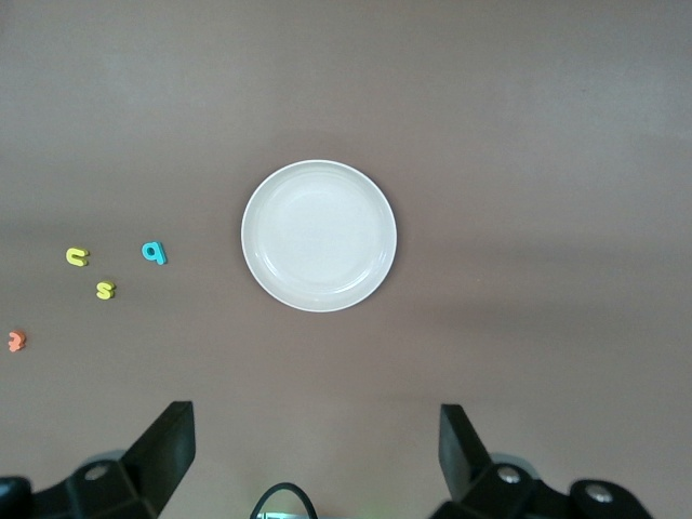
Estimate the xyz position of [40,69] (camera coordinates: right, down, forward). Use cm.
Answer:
(-38.1, -23.7, 51.3)

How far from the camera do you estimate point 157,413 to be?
639 millimetres

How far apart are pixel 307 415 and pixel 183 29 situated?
0.546m

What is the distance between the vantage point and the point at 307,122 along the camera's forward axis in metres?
0.521

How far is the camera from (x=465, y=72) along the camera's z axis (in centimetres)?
50.2

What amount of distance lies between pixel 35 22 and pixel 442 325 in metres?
0.640

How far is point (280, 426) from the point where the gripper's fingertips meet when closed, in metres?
0.521

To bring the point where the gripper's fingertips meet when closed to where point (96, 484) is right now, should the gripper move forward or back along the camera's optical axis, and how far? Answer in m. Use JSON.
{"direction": "back", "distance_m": 0.066}

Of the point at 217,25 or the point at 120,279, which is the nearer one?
the point at 217,25

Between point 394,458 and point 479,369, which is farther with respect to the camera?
point 394,458

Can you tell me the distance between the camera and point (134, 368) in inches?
24.36

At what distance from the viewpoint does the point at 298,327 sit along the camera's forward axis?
0.595m

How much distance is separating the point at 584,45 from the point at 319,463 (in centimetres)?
67.8

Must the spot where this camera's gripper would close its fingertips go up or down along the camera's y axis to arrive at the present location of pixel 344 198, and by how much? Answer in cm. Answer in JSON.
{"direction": "up", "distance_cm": 14.1}

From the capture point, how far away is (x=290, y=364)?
2.004ft

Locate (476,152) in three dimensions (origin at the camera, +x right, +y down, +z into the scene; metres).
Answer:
(0.161, -0.136, 0.526)

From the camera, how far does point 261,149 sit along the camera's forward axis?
0.532 m

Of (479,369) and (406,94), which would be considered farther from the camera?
(479,369)

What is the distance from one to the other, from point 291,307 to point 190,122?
27.5 cm

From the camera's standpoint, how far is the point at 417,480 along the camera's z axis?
65.7 cm

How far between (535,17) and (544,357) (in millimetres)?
441

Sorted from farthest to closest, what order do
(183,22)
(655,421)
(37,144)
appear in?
(655,421)
(37,144)
(183,22)

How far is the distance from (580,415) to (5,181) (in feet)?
2.854

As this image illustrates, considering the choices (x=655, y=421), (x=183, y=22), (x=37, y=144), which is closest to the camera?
(x=183, y=22)

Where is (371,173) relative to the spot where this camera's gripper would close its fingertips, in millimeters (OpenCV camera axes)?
(40, -172, 372)

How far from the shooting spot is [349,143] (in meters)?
0.527

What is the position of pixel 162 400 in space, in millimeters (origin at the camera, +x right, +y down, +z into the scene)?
(-283, 212, 632)
